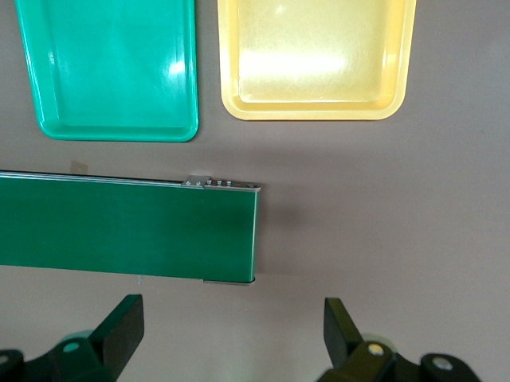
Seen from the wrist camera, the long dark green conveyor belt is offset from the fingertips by 18.2 cm left.
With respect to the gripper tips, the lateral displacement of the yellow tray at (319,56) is 10.6 cm right.
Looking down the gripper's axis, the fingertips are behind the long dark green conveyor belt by 30.4 cm.
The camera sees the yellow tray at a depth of 45.3 cm.
